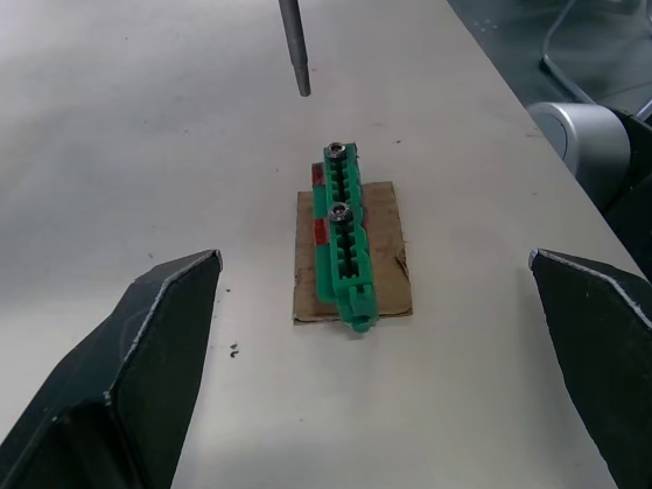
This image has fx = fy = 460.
Input: Which is more close to camera, the spot at pixel column 327, row 96 or the small green block at column 344, row 239? Use a full sentence.
Output: Looking at the spot at pixel column 327, row 96 and the small green block at column 344, row 239, the camera sits closer to the small green block at column 344, row 239.
Input: Which is more close to camera, the spot at pixel column 453, row 392 or the spot at pixel column 20, row 72? Use a full sentence.
Output: Looking at the spot at pixel column 453, row 392 and the spot at pixel column 20, row 72, the camera sits closer to the spot at pixel column 453, row 392.
Input: Which is more close to camera, the spot at pixel column 584, row 119 or the spot at pixel column 190, row 138? Use a full sentence.
Output: Looking at the spot at pixel column 584, row 119 and the spot at pixel column 190, row 138, the camera sits closer to the spot at pixel column 190, row 138.
Input: Which is more close to camera, the spot at pixel column 388, row 319 or the spot at pixel column 509, row 481? Use a full sentence.
Output: Looking at the spot at pixel column 388, row 319 and the spot at pixel column 509, row 481, the camera sits closer to the spot at pixel column 509, row 481.
